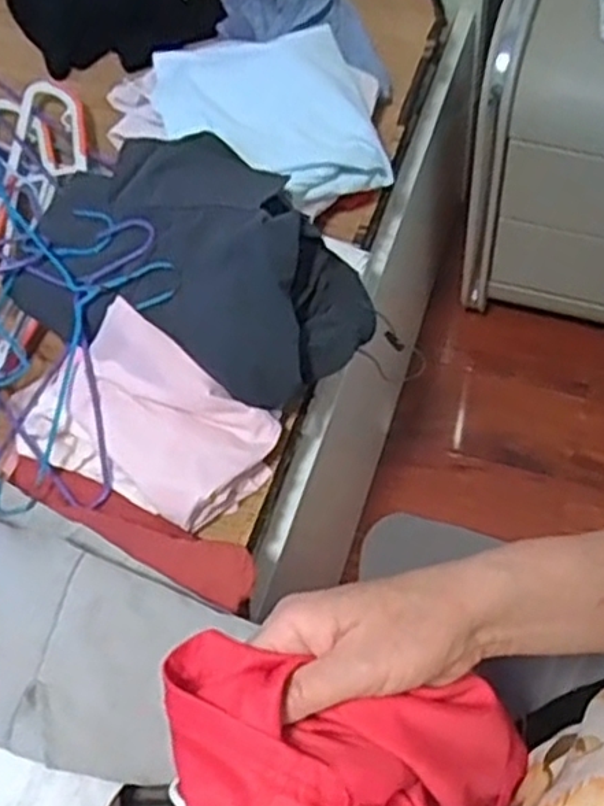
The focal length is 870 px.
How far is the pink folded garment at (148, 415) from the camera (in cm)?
76.9
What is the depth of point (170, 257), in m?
0.77
